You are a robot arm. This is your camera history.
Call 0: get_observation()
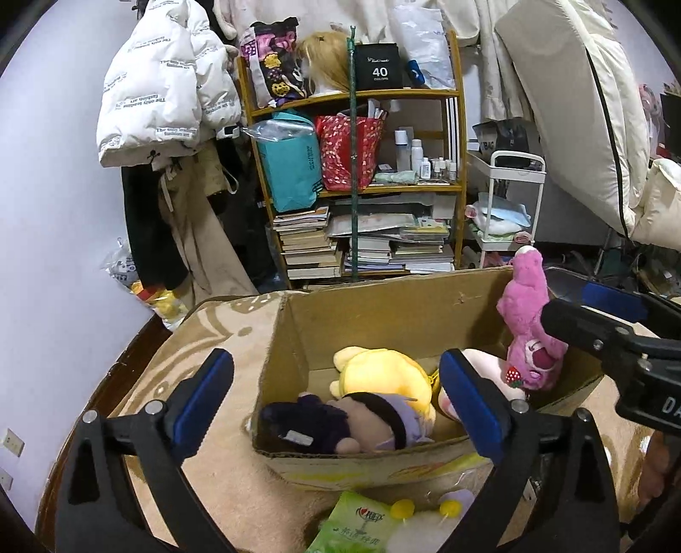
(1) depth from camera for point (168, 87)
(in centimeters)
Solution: 40.6 cm
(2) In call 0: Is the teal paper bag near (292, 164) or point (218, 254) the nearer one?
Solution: the teal paper bag near (292, 164)
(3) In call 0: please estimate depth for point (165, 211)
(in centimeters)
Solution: 71.5 cm
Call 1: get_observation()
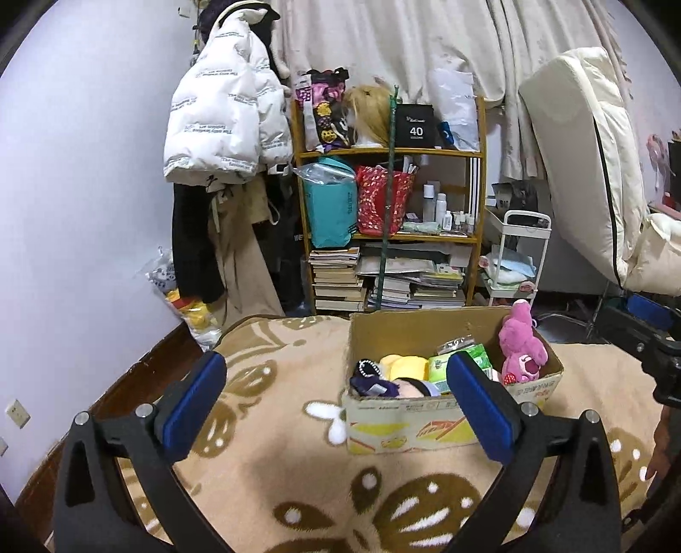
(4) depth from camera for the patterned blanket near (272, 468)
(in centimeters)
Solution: 23.5 cm
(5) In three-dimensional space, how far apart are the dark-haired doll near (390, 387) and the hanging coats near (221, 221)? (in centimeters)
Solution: 85.9 cm
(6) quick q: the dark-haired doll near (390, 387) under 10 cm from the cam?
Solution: no
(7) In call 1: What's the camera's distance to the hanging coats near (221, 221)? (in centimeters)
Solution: 87.8 cm
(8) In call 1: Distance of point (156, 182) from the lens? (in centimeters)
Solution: 86.7 cm
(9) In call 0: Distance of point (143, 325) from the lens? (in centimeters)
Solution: 92.1 cm
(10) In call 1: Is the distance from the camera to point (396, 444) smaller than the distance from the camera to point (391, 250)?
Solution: yes
